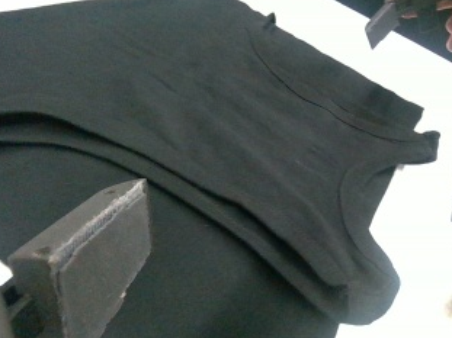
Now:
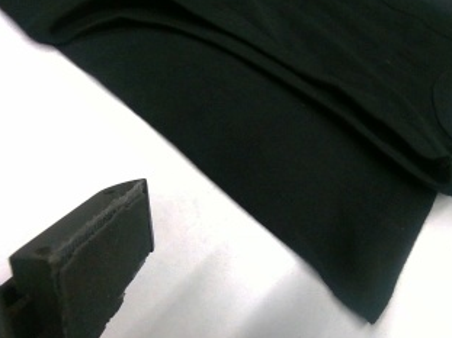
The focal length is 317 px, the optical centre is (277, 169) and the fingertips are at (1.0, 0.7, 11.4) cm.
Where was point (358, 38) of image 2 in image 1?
[267, 137]
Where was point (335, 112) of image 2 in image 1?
[237, 233]
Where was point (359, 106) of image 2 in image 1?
[263, 224]
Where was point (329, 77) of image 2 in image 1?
[234, 190]
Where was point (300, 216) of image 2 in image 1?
out of view
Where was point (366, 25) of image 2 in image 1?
[276, 121]
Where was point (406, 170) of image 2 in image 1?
[308, 297]
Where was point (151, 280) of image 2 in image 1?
out of view
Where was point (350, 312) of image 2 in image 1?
out of view
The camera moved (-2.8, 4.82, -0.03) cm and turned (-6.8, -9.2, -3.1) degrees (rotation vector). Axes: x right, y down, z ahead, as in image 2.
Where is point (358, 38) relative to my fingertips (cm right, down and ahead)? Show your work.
Match in image 1: (267, 137)
Lens distortion: small
Corrected for the turn = (267, 137) rotated by (6.8, 9.2, 3.1) degrees = (321, 99)
Shift in y = 99 - 38 = 61 px
Pixels from centre = 99 - 169 = -70 px
Depth = (focal length · move down - pixels from centre · move ahead) / shift = (317 · 4.82 - (-70) · (-0.03)) / 61 = (1527.94 - 2.1) / 61 = 1525.84 / 61 = 25.0 cm
Right of the camera = (x - centre x) · depth / focal length = (358 - 277) · 25.0 / 317 = 6.4 cm
Down from the camera = (y - centre y) · depth / focal length = (38 - 169) · 25.0 / 317 = -10.3 cm
From the fingertips = (right, down, depth) - fingertips = (6.4, -10.3, 25.0) - (1.0, 0.7, 11.4) = (5.4, -11.0, 13.6) cm
Between the fingers? no
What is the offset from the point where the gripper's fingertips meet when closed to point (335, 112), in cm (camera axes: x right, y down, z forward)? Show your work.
Match in image 1: (237, 233)
Lens distortion: small
Corrected for the turn = (237, 233) rotated by (6.8, 9.2, 3.1) degrees = (286, 193)
Shift in y = 193 - 112 = 81 px
Pixels from centre = 193 - 169 = 24 px
Depth = (focal length · move down - pixels from centre · move ahead) / shift = (317 · 4.82 - 24 · (-0.03)) / 81 = (1527.94 - (-0.72)) / 81 = 1528.66 / 81 = 18.9 cm
Right of the camera = (x - centre x) · depth / focal length = (335 - 277) · 18.9 / 317 = 3.5 cm
Down from the camera = (y - centre y) · depth / focal length = (112 - 169) · 18.9 / 317 = -3.4 cm
From the fingertips = (right, down, depth) - fingertips = (3.5, -3.4, 18.9) - (1.0, 0.7, 11.4) = (2.5, -4.1, 7.5) cm
Between the fingers? no
